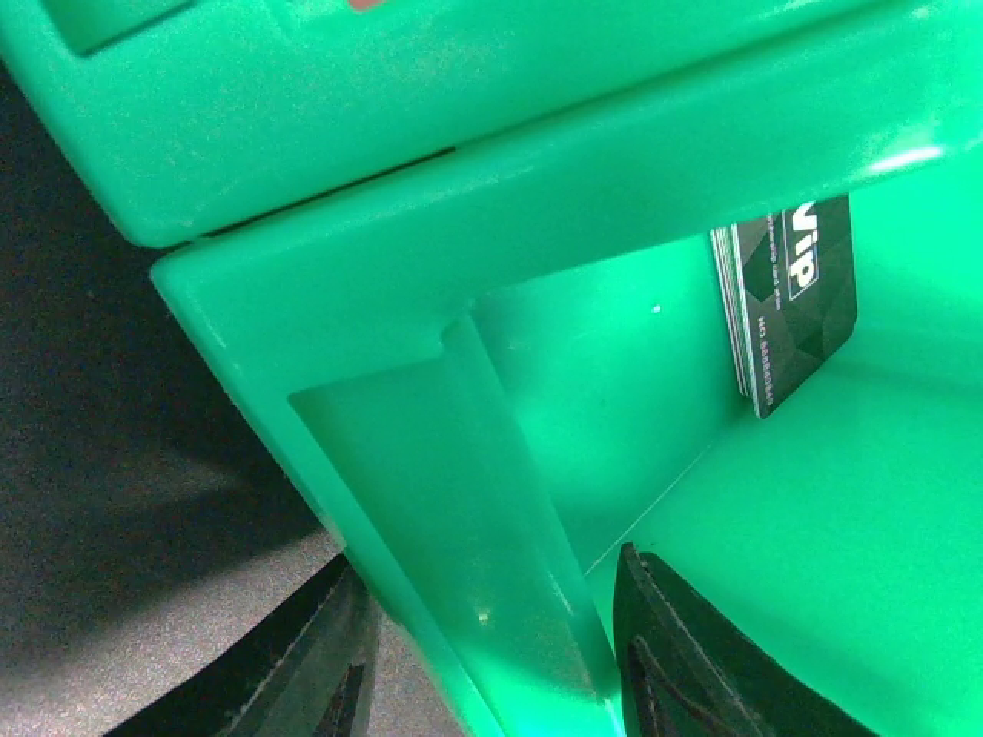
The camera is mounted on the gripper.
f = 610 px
how should the end effector move to reach the thin credit card near (784, 261), relative to itself
(Unit: m)
Answer: 0.074 m to the right, then 0.030 m up, then 0.083 m forward
